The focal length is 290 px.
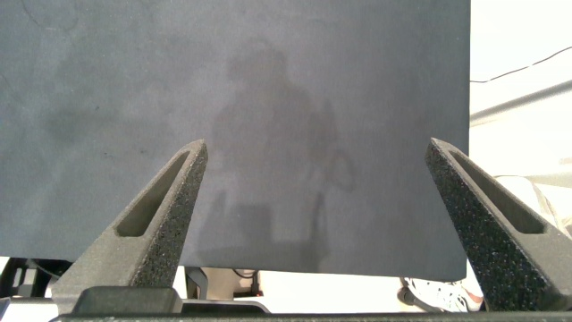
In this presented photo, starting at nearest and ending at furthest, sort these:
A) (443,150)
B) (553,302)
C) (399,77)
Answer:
(553,302)
(443,150)
(399,77)

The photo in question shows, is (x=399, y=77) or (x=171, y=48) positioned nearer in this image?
(x=171, y=48)

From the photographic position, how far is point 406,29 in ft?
1.116

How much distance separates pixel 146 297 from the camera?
0.061m

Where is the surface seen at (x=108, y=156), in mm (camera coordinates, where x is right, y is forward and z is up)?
(-173, 276, 4)

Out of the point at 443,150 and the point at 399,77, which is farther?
the point at 399,77

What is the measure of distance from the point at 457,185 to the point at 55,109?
332mm

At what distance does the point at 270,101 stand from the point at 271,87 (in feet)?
0.051

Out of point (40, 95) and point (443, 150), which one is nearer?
point (443, 150)

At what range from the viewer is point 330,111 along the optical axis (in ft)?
1.043

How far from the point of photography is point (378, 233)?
31.5cm

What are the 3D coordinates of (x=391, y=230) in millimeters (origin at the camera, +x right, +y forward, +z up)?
(112, 319, -76)

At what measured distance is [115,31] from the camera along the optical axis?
288mm

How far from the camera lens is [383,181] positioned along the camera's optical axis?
0.321 m

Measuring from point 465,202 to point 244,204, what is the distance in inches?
8.89

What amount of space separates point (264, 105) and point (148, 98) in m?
0.116

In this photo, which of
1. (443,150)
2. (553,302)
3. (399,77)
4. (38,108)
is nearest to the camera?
(553,302)

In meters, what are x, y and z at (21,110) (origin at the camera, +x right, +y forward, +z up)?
(-0.248, 0.266, 0.047)

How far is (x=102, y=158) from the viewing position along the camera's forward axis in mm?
274

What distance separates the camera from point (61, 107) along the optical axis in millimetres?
272

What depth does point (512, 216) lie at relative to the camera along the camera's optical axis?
84 millimetres

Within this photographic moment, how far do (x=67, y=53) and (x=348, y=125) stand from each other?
289 mm

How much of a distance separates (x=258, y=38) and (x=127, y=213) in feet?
0.895
